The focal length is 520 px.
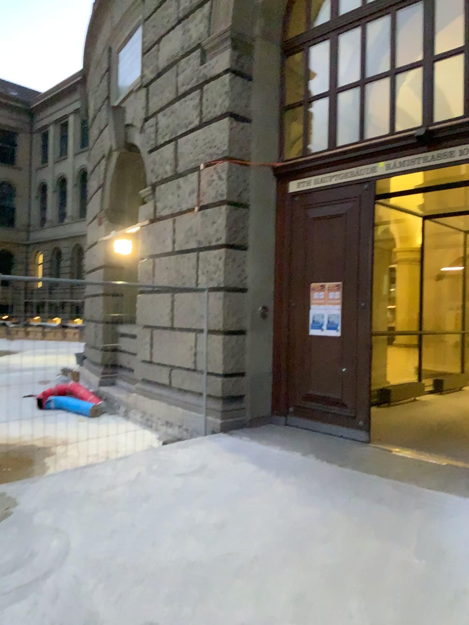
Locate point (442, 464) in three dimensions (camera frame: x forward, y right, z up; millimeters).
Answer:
(4770, 1916, -1454)

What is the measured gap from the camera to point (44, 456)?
452 cm

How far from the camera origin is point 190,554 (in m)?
3.10

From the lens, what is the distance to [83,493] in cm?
398

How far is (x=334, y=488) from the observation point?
4125 mm

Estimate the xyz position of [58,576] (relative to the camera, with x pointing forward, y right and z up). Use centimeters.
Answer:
(281, -95, -147)

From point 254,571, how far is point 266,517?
736 millimetres

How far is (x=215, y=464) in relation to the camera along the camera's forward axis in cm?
455

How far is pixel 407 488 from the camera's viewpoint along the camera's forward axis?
4.16 m

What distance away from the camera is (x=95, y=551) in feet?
10.3

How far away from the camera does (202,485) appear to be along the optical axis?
163 inches

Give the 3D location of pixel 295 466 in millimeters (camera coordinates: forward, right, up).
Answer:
(4551, 544, -1409)

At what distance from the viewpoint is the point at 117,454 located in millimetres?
4875

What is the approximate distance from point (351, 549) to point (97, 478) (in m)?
2.11
